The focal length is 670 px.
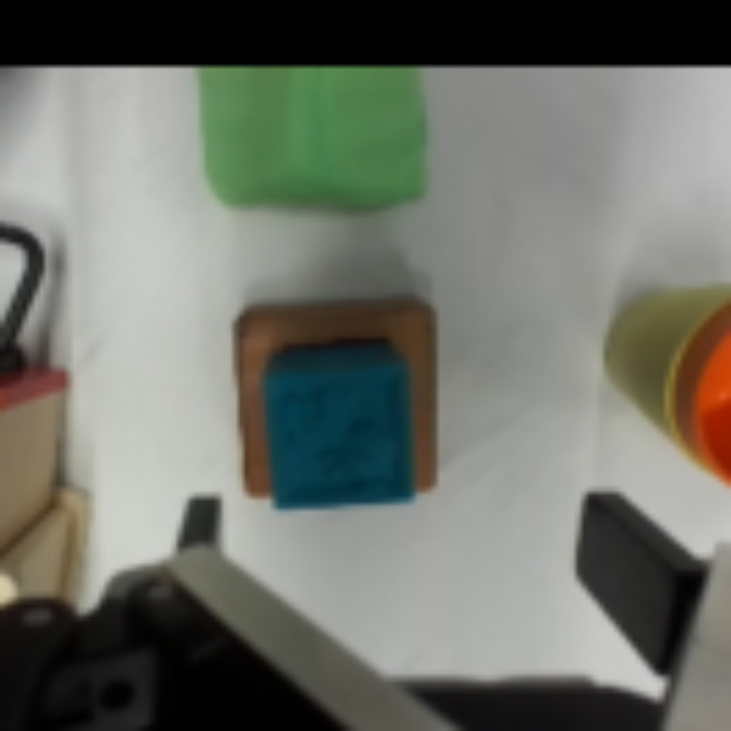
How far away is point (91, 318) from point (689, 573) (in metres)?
0.288

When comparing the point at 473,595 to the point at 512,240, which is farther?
the point at 473,595

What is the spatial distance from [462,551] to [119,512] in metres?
0.186

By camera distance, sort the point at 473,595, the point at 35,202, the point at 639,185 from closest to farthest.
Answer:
the point at 35,202 < the point at 639,185 < the point at 473,595

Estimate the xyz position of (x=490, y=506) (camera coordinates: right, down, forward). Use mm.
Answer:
(64, 75, 360)

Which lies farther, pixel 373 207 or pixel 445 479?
pixel 445 479

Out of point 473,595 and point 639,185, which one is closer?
point 639,185

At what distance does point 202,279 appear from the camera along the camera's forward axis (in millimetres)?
328

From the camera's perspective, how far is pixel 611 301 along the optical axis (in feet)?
1.142

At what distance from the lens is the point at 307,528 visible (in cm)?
35.3

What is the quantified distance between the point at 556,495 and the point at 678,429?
99 mm

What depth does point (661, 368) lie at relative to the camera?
11.23 inches

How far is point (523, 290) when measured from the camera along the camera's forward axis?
34.3 cm

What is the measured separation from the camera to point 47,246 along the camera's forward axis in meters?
0.318

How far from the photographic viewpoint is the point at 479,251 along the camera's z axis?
0.338 meters

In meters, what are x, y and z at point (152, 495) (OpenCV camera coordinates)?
(-0.114, 0.070, 0.343)

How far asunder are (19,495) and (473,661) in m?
0.258

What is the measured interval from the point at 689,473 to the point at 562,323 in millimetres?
104

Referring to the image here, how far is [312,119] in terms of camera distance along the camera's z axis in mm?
273

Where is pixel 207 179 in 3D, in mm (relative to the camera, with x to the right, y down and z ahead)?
(-72, -84, 306)

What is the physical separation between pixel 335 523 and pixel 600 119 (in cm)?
23.0

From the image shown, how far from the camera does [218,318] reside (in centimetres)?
33.2

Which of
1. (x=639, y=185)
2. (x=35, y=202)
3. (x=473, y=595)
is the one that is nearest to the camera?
(x=35, y=202)
